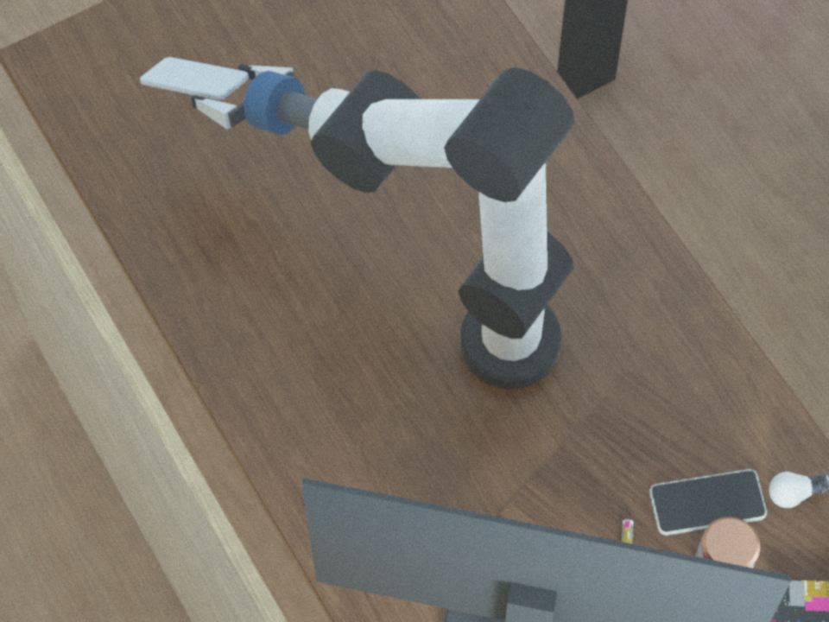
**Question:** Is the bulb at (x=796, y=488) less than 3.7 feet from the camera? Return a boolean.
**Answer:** false

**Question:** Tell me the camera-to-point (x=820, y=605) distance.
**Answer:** approx. 8.6 feet

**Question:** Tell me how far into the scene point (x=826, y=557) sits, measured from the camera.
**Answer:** approx. 8.8 feet

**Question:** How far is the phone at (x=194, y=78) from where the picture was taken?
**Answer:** approx. 9.0 feet

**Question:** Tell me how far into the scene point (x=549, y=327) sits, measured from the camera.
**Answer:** approx. 9.1 feet

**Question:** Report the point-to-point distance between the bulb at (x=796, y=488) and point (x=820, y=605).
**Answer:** approx. 0.5 feet

